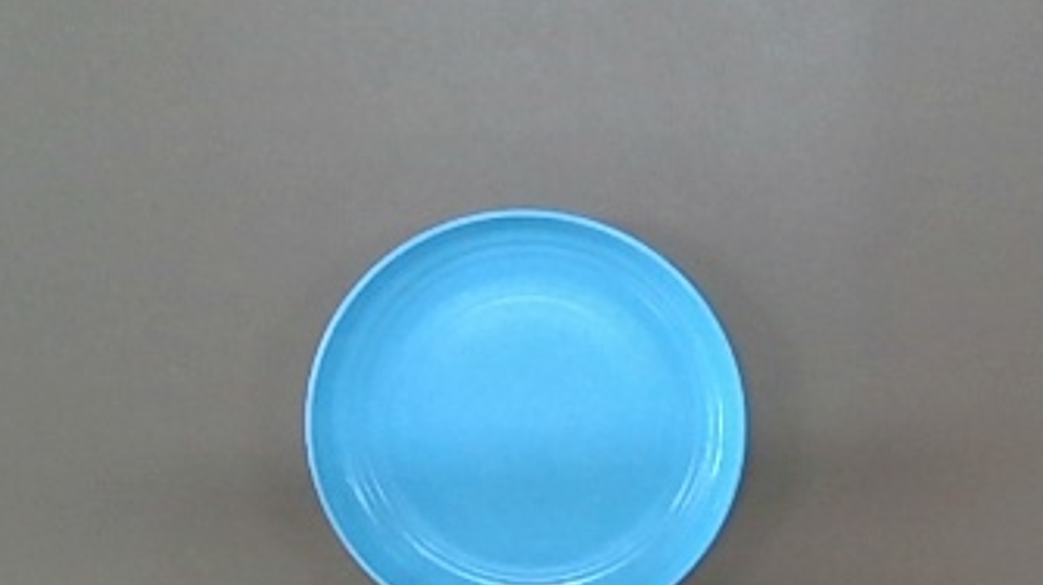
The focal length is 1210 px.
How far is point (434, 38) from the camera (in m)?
0.54
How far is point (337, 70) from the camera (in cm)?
53.7
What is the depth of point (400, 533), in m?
0.56
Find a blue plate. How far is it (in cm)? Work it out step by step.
Location: (530, 424)
Endpoints: (306, 424), (745, 424)
Size in pixels = 745 - 306 = 439 px
True size ~ 19.7 cm
Distance = focal length * true size / size in pixels = 1210 * 19.7 / 439 = 54.3 cm
